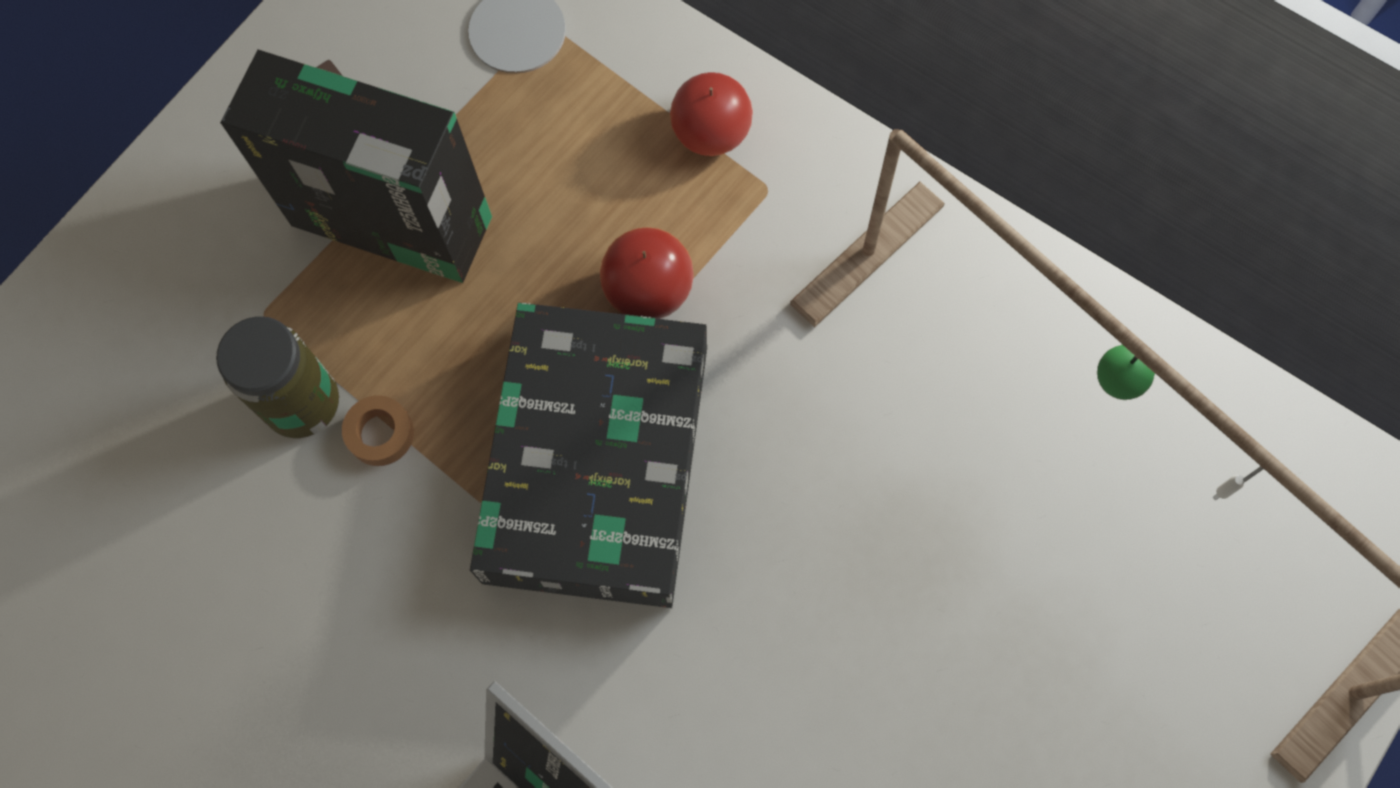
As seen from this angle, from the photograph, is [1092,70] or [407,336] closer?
[407,336]

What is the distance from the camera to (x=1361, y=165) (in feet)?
3.94

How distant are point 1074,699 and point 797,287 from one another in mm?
405

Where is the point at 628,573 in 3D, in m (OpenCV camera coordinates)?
(-0.054, 0.137, 1.082)

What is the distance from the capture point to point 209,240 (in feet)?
4.07

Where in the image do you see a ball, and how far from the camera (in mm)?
(1123, 374), 990 mm

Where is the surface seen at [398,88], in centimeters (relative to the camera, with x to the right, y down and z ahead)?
(-27.2, -27.6, 128.3)

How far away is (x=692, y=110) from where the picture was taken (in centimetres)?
120.2

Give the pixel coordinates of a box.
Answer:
(591, 455)

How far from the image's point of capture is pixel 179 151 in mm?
1267

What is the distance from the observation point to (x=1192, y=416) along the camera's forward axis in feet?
3.87

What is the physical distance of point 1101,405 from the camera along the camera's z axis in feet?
3.88

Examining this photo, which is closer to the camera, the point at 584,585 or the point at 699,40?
the point at 584,585

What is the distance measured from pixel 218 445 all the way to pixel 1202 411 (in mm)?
773

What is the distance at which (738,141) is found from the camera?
1224mm

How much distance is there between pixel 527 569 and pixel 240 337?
27.9cm

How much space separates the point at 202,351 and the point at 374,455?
0.19 m

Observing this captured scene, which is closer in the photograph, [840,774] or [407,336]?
[840,774]

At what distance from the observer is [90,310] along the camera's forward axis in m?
1.22
